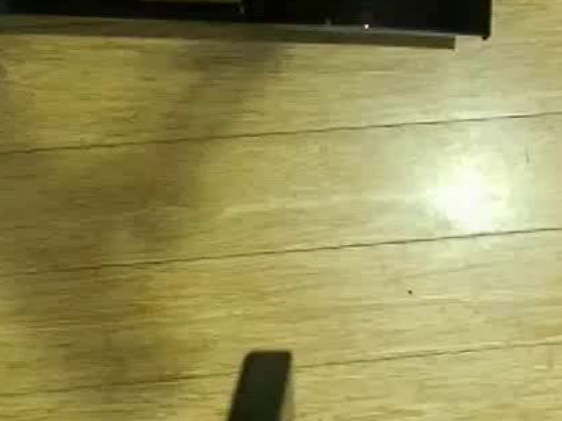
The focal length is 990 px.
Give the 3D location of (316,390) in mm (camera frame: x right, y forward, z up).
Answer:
(43, 1174, -216)

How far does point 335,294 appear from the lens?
117.3 cm

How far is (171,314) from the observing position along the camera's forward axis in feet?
3.84

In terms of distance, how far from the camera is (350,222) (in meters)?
1.17

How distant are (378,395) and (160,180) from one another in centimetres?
36.1

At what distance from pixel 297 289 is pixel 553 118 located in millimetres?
367

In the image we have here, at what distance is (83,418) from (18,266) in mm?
192

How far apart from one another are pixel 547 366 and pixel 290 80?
18.16 inches

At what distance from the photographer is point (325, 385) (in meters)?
1.18

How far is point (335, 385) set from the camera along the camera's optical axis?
117.5cm

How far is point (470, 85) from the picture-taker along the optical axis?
117.1 cm

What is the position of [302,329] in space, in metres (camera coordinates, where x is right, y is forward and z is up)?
(0.027, 1.173, -0.142)

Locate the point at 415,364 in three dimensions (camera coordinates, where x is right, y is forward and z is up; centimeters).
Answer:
(16.2, 117.6, -18.6)

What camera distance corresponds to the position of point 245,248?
117.1cm

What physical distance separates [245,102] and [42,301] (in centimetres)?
32.8

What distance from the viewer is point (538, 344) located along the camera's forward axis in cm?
117.8

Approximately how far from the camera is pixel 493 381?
117.8 centimetres

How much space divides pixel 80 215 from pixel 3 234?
0.09 meters
